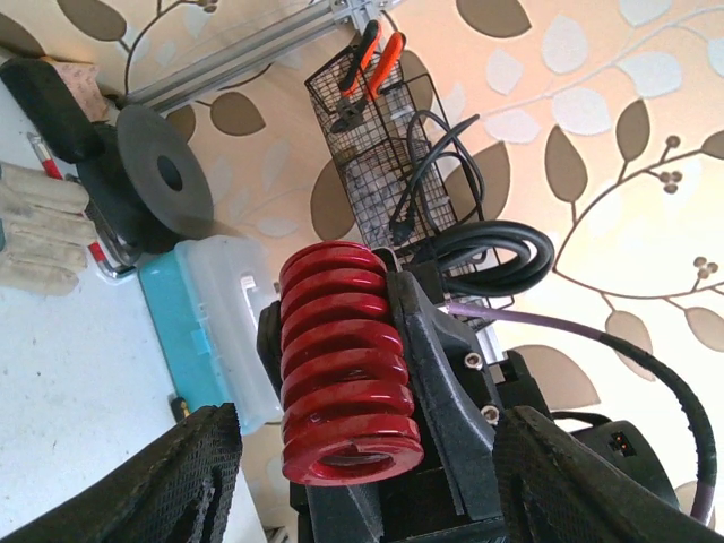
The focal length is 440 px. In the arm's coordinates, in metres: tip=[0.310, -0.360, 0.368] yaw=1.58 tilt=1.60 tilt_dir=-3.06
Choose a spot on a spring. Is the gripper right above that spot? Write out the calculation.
Spring: at (345, 362)
Going straight down, the gripper lands at: (372, 432)
Gap right in the picture ≈ -0.015 m
Gap up in the picture ≈ 0.006 m
Picture right, in the arm's axes = (cos(yaw), sin(yaw)) = (cos(1.58), sin(1.58)) = (-0.009, 1.000)
Picture up, in the arm's axes = (-sin(yaw), cos(yaw)) = (-1.000, -0.009)
Move = gap right * picture right + gap up * picture up = -0.015 * (-0.009, 1.000) + 0.006 * (-1.000, -0.009) = (-0.006, -0.015) m
New position = tip + move = (0.310, -0.360) + (-0.006, -0.015) = (0.304, -0.375) m
Distance to move = sqrt((-0.006)^2 + (-0.015)^2) = 0.016 m
Lined up (within 0.02 m)? 0.016 < 0.02, so yes
